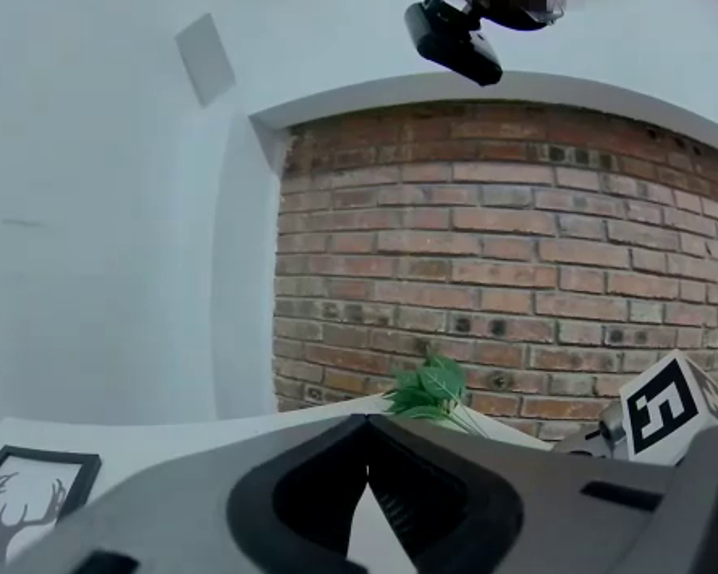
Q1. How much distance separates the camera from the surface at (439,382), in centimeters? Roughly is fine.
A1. It's about 35 cm away.

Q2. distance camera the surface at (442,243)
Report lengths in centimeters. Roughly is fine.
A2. About 53 cm from the camera.

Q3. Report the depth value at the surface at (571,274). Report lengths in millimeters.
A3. That's 427 mm.

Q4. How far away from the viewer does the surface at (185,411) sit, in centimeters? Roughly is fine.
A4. The depth is 53 cm.

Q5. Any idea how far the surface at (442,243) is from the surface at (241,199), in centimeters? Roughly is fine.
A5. About 50 cm, straight-line.

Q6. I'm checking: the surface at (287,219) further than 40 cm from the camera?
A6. Yes.

